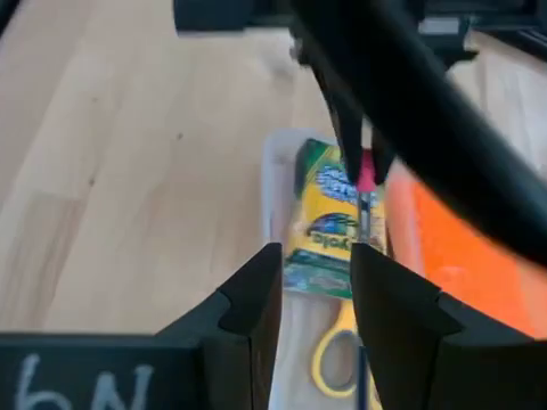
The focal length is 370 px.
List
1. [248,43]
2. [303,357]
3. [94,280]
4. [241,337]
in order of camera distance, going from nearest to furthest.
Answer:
[241,337], [94,280], [303,357], [248,43]

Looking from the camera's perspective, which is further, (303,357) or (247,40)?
(247,40)

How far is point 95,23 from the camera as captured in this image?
315 millimetres

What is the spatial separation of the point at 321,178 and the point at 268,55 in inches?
6.21

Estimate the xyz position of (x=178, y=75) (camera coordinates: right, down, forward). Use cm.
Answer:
(-8.3, -11.3, 32.4)

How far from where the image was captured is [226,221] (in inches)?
11.50

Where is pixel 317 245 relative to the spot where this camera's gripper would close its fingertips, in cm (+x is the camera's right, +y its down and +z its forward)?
(1.9, 1.0, 15.2)

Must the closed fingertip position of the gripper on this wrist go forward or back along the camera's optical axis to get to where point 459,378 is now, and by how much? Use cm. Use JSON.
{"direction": "back", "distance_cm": 5.6}

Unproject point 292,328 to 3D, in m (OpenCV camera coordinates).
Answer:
(0.014, 0.093, 0.278)

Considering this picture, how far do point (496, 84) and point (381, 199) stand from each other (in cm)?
31.9

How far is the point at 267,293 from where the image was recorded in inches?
3.07

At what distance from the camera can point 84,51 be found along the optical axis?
0.302 metres

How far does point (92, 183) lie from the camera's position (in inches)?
10.58

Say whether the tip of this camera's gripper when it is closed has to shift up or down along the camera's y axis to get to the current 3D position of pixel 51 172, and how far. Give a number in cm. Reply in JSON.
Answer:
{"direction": "up", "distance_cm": 4.2}

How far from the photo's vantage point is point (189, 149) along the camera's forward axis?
30.3 cm

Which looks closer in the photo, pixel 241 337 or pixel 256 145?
pixel 241 337

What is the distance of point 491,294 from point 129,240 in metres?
0.332

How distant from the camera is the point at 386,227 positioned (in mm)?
329

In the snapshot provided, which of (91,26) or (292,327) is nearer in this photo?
(292,327)

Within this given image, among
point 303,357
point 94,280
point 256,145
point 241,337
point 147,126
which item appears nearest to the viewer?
point 241,337

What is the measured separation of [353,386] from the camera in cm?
26.8

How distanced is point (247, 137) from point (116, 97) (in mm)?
111

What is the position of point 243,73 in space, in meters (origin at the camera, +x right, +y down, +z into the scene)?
(-0.028, -0.124, 0.348)

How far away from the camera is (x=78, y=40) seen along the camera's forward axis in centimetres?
30.4

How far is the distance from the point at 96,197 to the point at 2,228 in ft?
0.194

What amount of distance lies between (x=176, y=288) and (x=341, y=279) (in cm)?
12.3

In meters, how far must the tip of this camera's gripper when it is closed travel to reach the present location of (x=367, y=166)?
0.109
